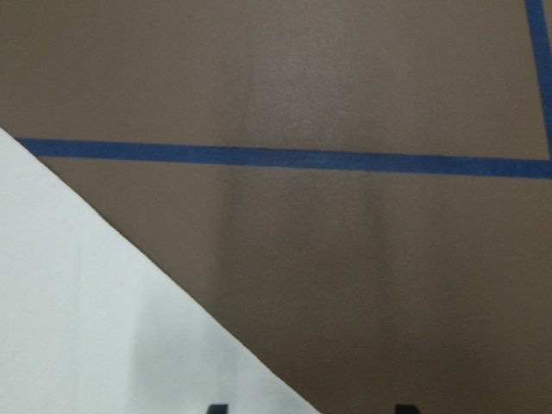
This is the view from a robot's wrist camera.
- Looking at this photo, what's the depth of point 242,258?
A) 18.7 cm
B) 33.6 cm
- A
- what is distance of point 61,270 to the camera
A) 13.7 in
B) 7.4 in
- B
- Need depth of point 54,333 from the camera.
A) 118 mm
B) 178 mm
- B
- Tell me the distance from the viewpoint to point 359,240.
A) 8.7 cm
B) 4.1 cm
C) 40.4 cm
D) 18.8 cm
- D
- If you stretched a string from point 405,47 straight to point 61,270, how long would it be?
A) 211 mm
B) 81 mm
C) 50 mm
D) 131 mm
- A
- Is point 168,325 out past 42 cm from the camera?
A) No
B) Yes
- A
